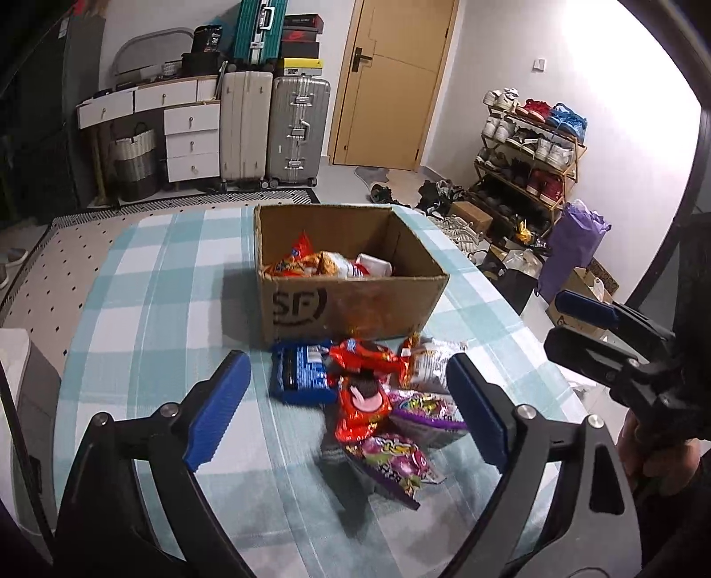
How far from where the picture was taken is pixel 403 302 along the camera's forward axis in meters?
0.292

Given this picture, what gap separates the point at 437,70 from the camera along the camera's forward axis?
1.862m

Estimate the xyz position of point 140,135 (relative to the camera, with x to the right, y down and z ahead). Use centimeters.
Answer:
(-123.6, -84.7, 110.0)

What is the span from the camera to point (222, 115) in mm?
1250

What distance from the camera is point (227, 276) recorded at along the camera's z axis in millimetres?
375

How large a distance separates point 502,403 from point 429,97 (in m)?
2.706

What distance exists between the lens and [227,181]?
1.539m

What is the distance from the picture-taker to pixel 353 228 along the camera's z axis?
1.293ft

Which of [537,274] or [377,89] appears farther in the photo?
[377,89]

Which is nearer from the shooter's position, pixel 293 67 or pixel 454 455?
pixel 454 455

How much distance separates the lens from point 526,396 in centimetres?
29.1

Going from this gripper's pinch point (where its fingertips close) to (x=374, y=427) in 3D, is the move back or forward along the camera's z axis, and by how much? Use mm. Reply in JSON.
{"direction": "forward", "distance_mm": 89}

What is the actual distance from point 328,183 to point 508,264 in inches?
52.18

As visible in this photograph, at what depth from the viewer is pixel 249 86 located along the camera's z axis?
118.7 cm

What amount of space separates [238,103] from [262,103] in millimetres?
142

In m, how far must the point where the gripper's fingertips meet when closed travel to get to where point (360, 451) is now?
0.121

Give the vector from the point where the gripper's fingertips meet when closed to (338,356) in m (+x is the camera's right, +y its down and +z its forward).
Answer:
(-0.010, 0.040, 0.127)

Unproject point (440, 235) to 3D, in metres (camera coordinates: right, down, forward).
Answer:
(0.203, -0.095, 0.580)

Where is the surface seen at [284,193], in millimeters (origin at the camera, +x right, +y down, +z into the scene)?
(-404, -536, 1629)

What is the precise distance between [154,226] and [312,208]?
0.349 meters

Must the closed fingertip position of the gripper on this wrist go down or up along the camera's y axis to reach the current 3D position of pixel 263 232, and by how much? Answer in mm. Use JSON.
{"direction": "up", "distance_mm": 98}

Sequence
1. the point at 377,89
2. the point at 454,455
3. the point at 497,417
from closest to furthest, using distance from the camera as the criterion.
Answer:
the point at 497,417
the point at 454,455
the point at 377,89

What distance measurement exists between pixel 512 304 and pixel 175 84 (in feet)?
6.663

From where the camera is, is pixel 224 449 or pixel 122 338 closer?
pixel 224 449

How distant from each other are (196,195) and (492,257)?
64.82 inches

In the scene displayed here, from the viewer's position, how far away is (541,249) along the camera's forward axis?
101.8 cm

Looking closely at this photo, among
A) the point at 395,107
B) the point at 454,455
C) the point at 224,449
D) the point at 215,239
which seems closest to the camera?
the point at 224,449
